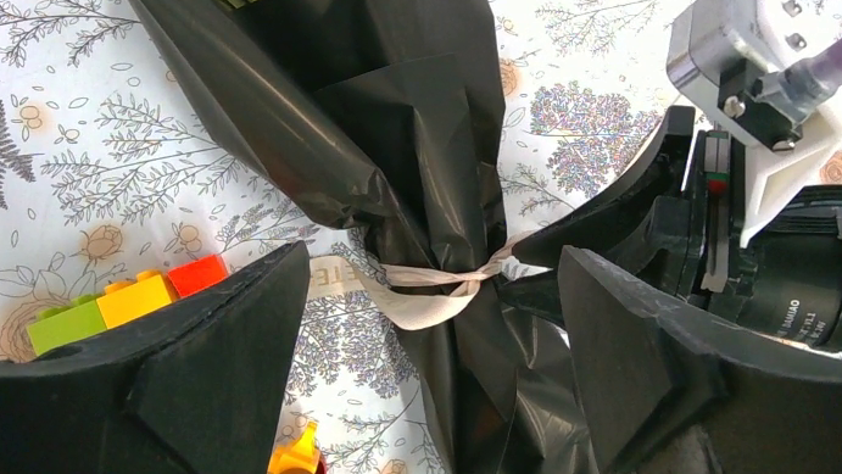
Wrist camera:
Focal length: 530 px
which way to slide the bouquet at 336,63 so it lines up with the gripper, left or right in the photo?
right
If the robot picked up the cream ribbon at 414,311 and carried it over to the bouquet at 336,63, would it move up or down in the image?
up
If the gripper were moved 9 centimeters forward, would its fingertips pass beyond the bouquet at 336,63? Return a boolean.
false
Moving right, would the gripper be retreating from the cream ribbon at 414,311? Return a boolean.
true
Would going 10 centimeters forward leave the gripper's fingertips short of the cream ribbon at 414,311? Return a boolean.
false
